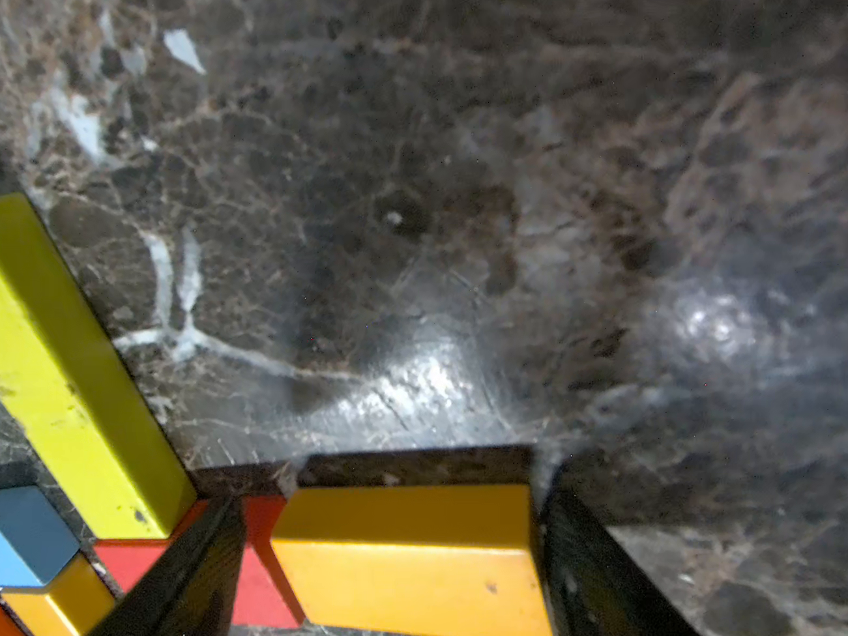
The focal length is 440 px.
distance from camera to the amber short block (cm)? Round it. About 9 cm.
